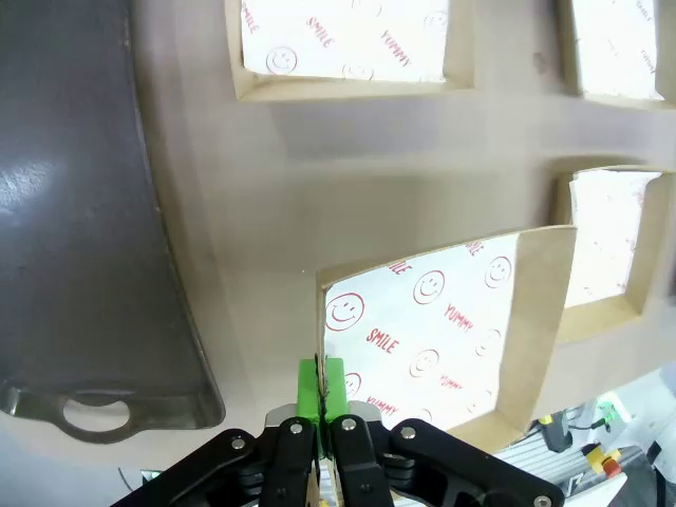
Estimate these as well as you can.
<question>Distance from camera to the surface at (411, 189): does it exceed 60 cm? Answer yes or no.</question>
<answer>No</answer>
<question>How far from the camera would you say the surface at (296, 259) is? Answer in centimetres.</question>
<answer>26.2</answer>
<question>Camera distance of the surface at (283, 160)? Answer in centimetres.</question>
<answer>23.3</answer>
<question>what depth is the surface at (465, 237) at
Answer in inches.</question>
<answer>10.5</answer>
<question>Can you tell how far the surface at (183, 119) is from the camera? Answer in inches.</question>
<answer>8.5</answer>
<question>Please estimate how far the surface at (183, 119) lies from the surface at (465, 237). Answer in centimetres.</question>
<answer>20.9</answer>
